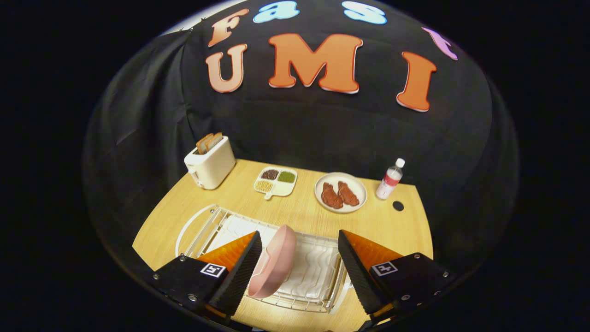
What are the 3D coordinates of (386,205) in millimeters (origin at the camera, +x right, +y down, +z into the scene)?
(324, 146, 487)

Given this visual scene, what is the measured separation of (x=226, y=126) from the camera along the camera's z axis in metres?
0.734

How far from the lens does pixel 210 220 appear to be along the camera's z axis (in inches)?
13.83

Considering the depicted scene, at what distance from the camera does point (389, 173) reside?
1.478ft

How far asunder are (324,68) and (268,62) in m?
0.229

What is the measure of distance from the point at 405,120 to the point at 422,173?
32.4 centimetres

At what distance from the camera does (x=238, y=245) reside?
10.6 centimetres

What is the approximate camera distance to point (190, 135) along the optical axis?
77.5 centimetres

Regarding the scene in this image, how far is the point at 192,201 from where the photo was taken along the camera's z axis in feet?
1.591

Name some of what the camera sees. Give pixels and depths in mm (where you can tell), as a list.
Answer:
- white toaster (210, 164): 482 mm
- pink plate (274, 260)
- white wire dish rack (317, 267)
- white plate (333, 179): 603 mm
- small water bottle (389, 180)

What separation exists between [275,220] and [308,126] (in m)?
0.438

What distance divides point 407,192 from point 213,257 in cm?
71.3

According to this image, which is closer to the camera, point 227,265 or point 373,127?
point 227,265

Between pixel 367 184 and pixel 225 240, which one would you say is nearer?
pixel 225 240

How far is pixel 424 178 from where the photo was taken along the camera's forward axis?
22.24 inches

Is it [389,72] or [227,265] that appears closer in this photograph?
[227,265]

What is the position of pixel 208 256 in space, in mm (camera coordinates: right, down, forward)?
(-70, 74, 82)

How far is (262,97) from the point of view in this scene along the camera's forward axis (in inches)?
22.12
